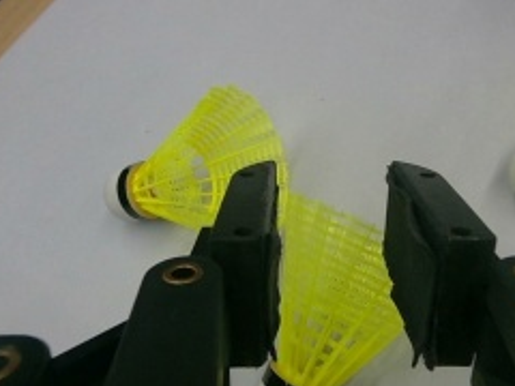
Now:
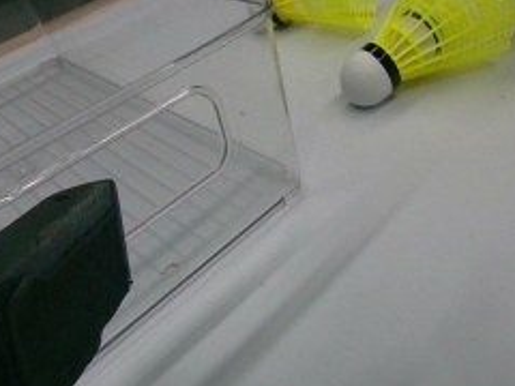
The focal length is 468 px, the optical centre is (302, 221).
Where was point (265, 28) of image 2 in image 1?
moved
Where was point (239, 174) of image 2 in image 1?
out of view
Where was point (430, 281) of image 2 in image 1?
out of view
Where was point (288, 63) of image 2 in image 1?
hidden
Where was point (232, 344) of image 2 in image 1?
out of view
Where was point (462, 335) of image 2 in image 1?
out of view
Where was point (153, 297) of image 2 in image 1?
out of view
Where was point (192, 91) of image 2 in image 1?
out of view
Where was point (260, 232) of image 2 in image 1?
out of view
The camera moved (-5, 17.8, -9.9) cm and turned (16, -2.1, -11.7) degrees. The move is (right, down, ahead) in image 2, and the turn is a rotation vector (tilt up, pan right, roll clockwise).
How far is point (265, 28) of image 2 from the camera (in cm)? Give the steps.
Same point in image 1: it moved, so can't triangulate
Depth by eye ~ 14.7 cm
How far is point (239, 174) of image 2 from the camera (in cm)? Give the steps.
Same point in image 1: out of view, so can't triangulate
Depth by eye ~ 21.3 cm
